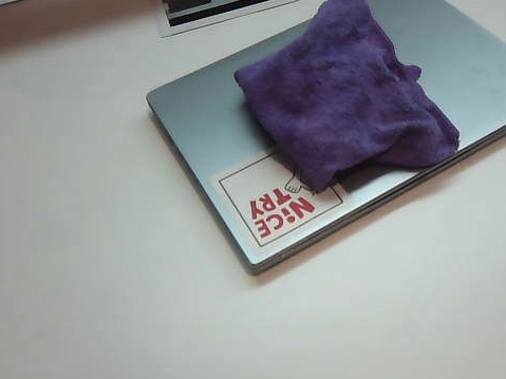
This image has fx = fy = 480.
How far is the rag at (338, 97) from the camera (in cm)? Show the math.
Physical span ≈ 13.4 cm
Endpoints: (293, 41), (394, 167)
Apparent span = √((394 − 293)² + (167 − 41)²) = 161 px
Depth = focal length × physical span / apparent span = 480 × 13.4 / 161 = 40.0 cm
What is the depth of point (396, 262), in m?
0.374
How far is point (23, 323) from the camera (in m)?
0.376
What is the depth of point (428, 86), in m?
0.450
